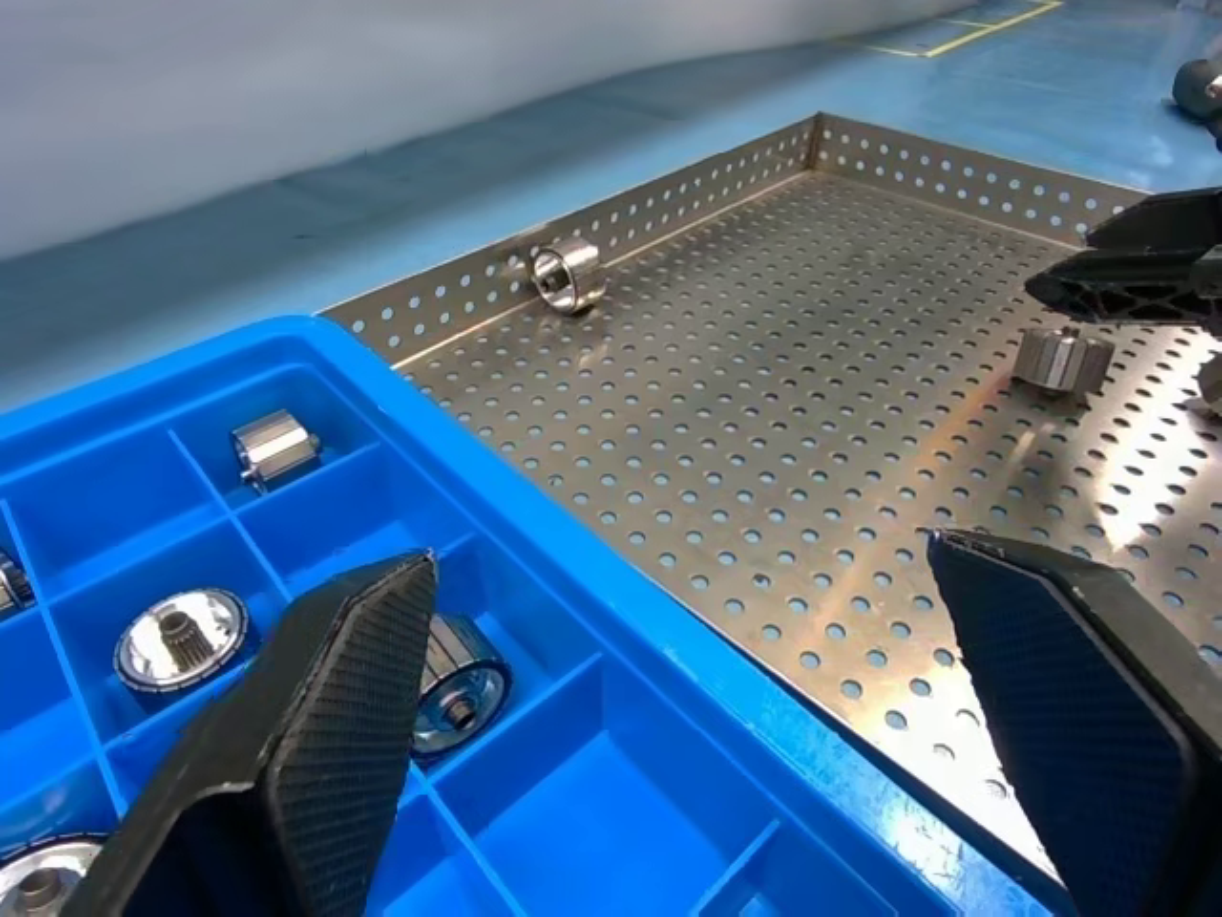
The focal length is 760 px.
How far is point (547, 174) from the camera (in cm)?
54.2
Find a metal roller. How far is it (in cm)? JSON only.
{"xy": [1058, 362], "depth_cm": 33.0}
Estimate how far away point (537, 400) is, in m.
0.333
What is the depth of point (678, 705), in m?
0.171
